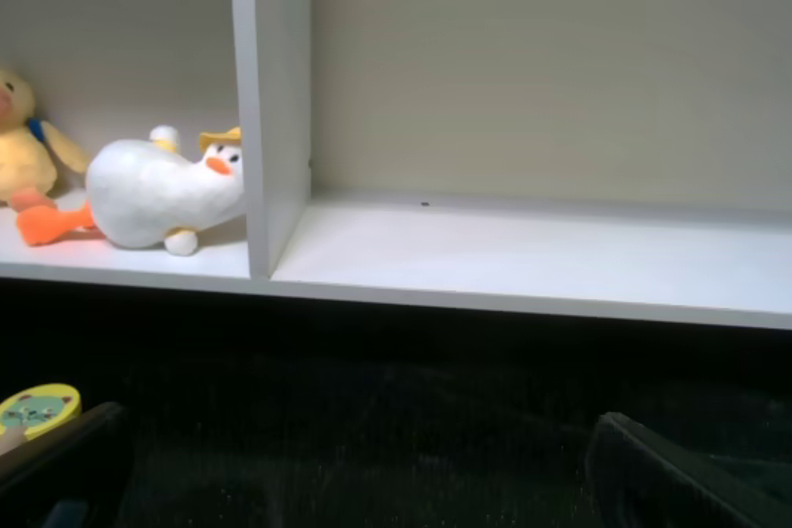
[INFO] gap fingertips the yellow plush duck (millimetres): 423
